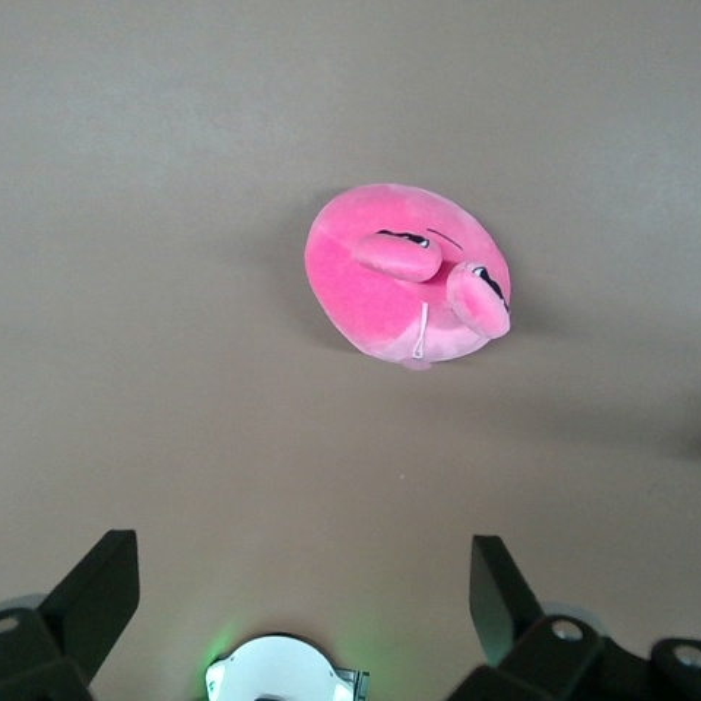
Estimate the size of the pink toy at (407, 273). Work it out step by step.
Physical size ≈ 16.4 cm
Edges: (358, 187), (455, 357)
Size in pixels = √((455 − 358)² + (357 − 187)²) = 196 px
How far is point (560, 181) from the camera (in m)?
0.537
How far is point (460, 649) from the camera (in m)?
0.666
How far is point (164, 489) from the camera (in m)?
0.641
